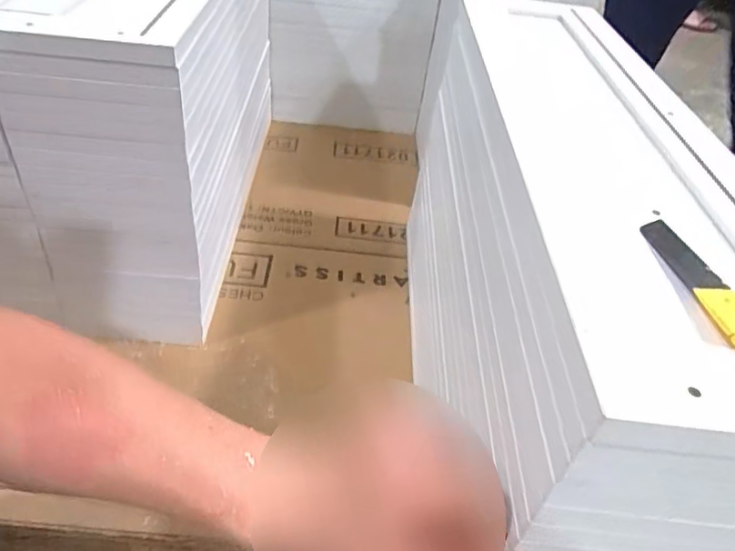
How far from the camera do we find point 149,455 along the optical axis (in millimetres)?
264

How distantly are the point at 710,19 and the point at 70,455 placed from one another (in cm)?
254.1

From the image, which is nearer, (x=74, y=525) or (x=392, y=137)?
(x=74, y=525)

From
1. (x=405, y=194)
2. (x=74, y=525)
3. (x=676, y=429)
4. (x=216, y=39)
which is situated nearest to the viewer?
(x=676, y=429)

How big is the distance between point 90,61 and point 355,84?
2.003ft

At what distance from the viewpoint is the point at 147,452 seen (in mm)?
264

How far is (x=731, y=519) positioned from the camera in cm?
23.8

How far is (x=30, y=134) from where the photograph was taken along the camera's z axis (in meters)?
0.43

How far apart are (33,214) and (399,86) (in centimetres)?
63.9

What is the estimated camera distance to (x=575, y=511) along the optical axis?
239 mm

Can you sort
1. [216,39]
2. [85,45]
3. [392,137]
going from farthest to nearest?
[392,137], [216,39], [85,45]

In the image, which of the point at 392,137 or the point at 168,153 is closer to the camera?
the point at 168,153

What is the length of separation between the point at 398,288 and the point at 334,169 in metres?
0.29

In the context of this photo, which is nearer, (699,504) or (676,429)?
(676,429)

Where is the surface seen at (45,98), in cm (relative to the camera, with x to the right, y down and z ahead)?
(-23.9, -13.2, 41.5)

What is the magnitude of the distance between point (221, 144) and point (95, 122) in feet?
0.57

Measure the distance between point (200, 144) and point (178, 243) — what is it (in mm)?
91

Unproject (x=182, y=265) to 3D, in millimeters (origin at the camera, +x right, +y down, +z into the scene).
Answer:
(-172, -9, 524)

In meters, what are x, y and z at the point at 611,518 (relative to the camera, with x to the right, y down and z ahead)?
(0.101, 0.101, 0.242)

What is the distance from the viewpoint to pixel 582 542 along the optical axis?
0.834 ft

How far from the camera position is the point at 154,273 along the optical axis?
0.53 m

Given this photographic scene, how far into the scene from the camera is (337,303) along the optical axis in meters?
0.67

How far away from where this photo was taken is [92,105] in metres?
0.42
